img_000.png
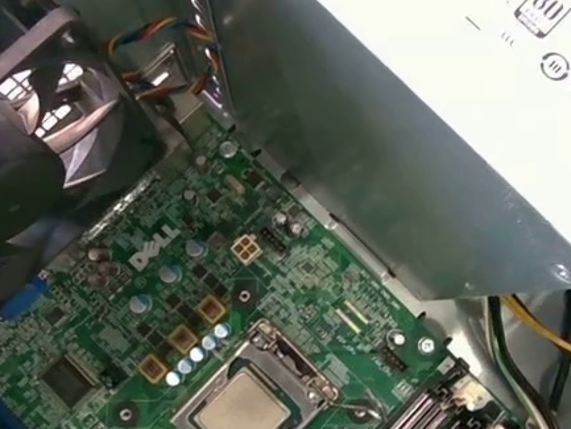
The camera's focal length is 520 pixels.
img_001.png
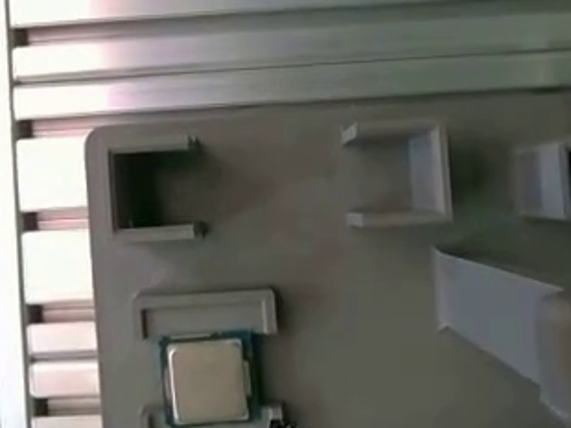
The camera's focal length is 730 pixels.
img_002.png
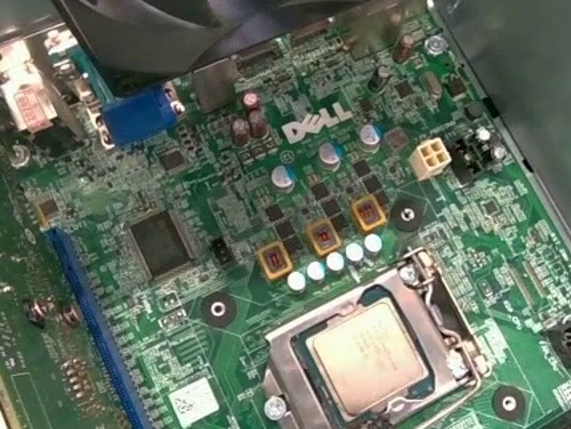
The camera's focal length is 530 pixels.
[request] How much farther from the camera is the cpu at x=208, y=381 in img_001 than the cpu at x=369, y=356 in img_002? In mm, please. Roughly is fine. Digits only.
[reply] 117
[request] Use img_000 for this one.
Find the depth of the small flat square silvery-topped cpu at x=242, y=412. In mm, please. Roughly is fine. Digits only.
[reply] 228
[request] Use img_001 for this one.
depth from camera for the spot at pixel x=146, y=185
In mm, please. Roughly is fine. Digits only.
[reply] 302
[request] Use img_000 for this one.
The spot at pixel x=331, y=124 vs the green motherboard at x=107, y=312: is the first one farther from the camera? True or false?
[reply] False
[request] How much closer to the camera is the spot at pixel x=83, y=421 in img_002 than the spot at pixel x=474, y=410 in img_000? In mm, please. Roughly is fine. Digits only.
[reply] 90
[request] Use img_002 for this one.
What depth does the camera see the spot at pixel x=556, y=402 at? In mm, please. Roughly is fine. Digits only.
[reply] 178
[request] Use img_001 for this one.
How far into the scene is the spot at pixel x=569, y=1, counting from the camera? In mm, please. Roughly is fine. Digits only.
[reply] 315
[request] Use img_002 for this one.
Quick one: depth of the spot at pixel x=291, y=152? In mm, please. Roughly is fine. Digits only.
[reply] 197
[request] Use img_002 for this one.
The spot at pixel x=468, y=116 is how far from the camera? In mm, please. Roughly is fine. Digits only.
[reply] 200
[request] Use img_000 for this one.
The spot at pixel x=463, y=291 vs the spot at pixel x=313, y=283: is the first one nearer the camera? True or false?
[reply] True
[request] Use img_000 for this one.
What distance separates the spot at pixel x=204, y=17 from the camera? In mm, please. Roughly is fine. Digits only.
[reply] 182
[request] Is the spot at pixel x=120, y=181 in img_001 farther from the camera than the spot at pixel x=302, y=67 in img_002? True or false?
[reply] True
